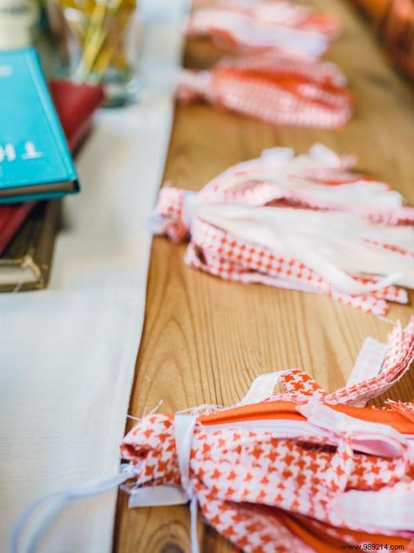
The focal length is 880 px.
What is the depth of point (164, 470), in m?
0.624
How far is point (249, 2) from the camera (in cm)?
134.0
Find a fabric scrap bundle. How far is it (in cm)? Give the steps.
Position in the image: (273, 90)
Endpoints: (177, 79), (352, 98)
Apparent span = sqrt((352 - 177)^2 + (98 - 79)^2) = 176 px
True span: about 21.0 cm
Distance = focal length * true span / apparent span = 880 * 21.0 / 176 = 105.0 cm
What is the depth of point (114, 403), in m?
0.681
